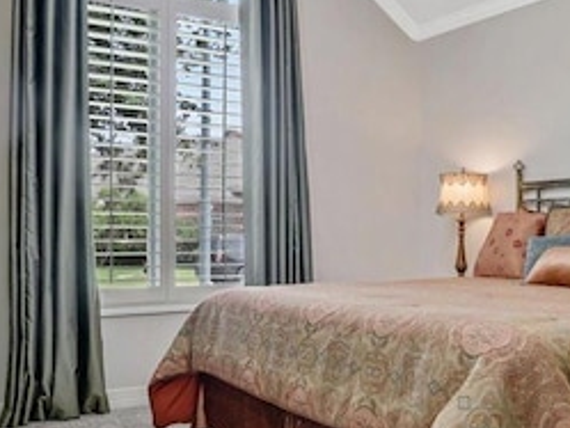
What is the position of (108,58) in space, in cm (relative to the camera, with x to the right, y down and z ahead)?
(-100, -88, 449)

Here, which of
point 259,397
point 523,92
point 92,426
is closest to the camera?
point 259,397

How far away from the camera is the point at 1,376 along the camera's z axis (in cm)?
400

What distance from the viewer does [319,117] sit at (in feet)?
16.8

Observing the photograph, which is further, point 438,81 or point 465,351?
point 438,81

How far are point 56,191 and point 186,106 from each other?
102 cm

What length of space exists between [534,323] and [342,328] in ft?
2.18

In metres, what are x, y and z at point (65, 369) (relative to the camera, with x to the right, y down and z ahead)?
(-1.15, 0.82, 4.01)

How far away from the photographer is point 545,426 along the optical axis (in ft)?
5.88

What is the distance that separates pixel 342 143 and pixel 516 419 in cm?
357

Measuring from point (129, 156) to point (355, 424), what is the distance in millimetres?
2684

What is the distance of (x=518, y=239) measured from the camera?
4.18 metres

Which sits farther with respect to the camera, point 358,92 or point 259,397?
point 358,92

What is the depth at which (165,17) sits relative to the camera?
15.4 feet

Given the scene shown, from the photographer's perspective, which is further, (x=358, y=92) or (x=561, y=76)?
(x=358, y=92)

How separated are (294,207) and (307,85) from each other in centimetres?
86

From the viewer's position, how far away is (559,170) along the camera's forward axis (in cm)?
444

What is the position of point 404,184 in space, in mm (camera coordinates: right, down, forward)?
(869, -208, 5493)

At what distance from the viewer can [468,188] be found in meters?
4.81

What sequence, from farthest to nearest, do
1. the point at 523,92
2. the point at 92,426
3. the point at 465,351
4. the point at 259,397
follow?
the point at 523,92 > the point at 92,426 > the point at 259,397 > the point at 465,351

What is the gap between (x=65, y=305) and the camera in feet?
13.2

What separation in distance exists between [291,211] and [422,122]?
1.40 metres

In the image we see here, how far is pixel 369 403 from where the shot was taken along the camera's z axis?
223cm
